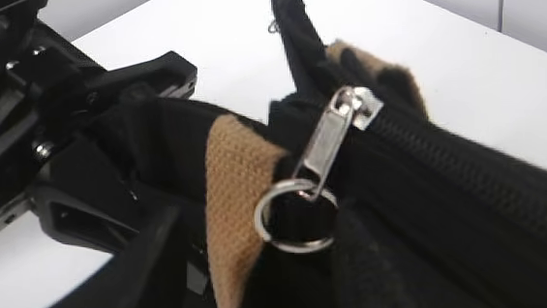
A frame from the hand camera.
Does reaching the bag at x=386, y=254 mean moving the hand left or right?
Confirmed: right.
